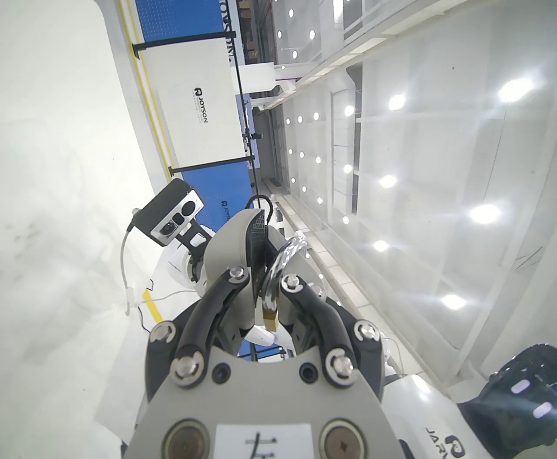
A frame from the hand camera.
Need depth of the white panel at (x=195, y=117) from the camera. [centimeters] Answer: 274.0cm, roughly.
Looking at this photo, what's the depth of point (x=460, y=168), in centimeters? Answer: It's roughly 504.8cm from the lens.
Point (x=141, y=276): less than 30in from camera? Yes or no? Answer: yes
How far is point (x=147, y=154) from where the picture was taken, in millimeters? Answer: I'd estimate 2318mm.
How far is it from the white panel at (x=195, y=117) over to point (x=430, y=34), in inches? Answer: About 258.3in, straight-line.
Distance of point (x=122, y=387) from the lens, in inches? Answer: Maybe 46.3in.
